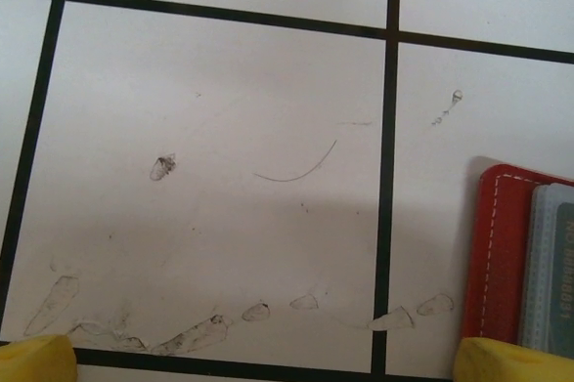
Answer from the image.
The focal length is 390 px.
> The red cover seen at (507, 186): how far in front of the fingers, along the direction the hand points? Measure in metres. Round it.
0.03 m
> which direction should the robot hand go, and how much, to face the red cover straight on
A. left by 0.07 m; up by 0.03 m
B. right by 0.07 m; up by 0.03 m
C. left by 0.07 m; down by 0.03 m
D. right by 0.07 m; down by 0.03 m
B
